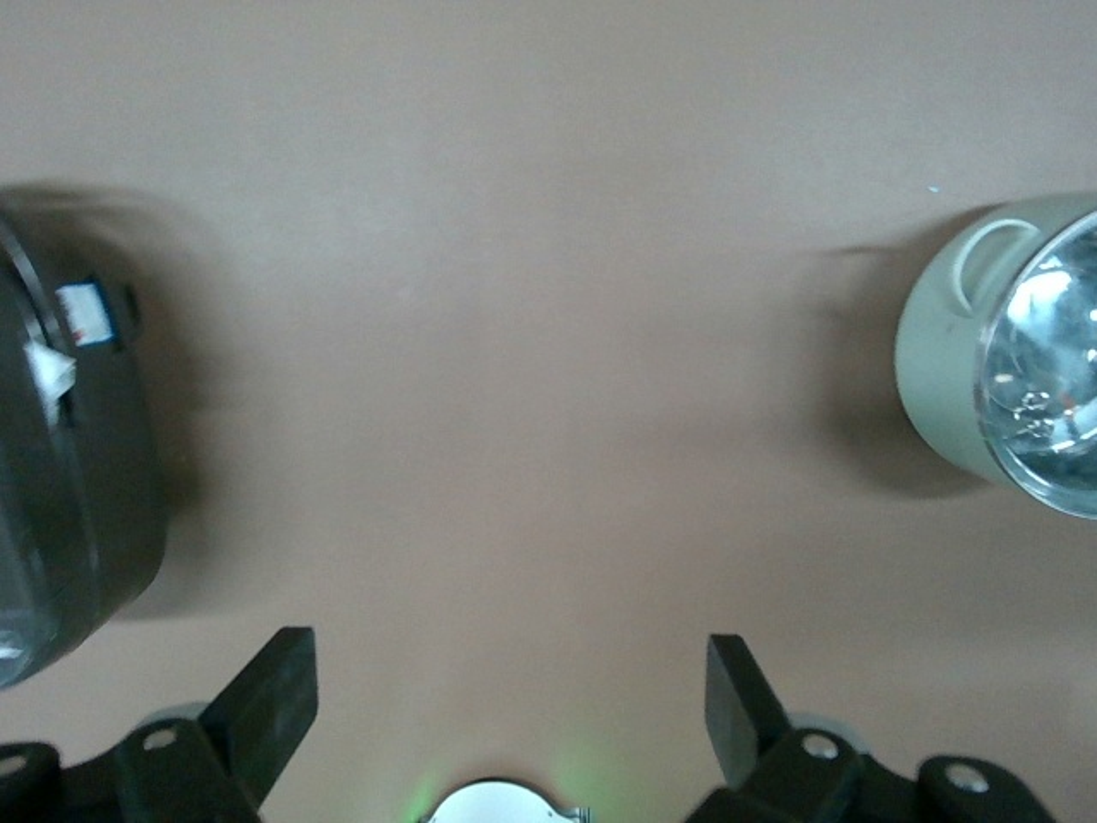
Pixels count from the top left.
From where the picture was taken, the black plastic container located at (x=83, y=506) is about 0.483 m away.
